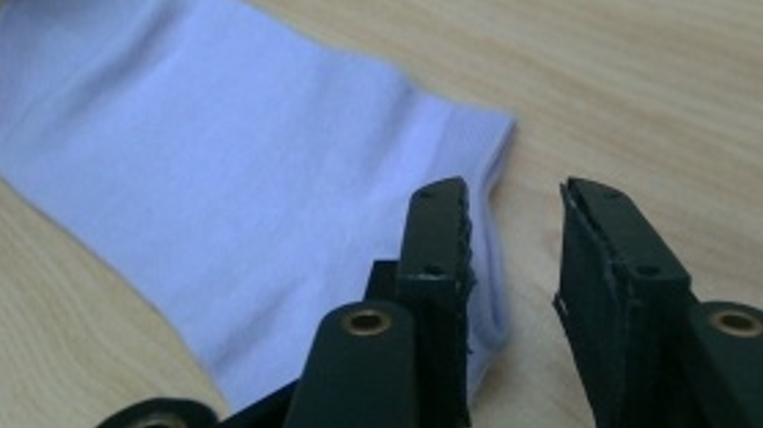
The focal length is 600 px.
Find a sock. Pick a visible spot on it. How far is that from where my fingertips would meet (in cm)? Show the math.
Where the fingertips would meet: at (510, 223), depth ≈ 11.2 cm
Sock: at (223, 146), depth ≈ 16.3 cm
Ahead = object depth − fingertip depth = 16.3 − 11.2 = 5.1 cm
Right of the fingertips ≈ -7.4 cm
Down from the fingertips ≈ -1.8 cm
Total distance = √(ahead² + right² + down²) = √(5.1² + (-7.4)² + (-1.8)²) = 9.2 cm
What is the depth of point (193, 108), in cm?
17.0
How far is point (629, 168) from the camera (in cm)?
14.7
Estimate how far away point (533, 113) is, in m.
0.158
